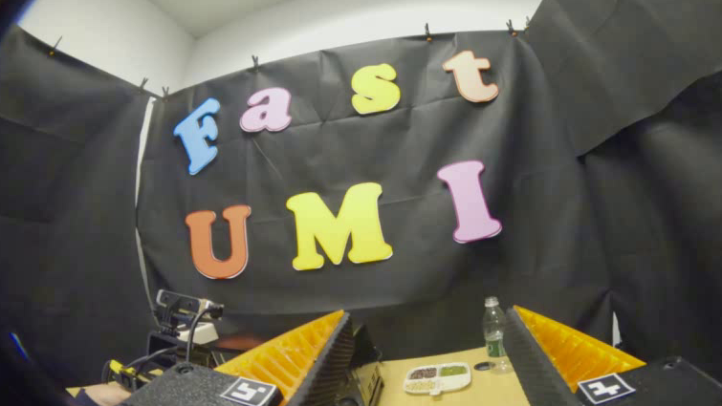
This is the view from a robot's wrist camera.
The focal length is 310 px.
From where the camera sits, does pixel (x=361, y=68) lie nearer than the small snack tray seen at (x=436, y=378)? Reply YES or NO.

NO.

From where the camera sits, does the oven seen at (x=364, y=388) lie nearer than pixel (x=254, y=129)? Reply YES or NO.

YES.

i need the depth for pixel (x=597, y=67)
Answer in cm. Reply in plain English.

Seen from the camera, pixel (x=597, y=67) lies at a depth of 64.3 centimetres.

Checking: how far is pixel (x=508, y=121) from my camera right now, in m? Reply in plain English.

The z-distance from the camera to pixel (x=508, y=121) is 0.999 metres.

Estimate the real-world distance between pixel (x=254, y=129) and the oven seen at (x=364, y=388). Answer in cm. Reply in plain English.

Measured point to point, pixel (x=254, y=129) and the oven seen at (x=364, y=388) are 110.7 centimetres apart.

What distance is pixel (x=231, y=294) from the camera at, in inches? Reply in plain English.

Measured from the camera, pixel (x=231, y=294) is 41.3 inches away.

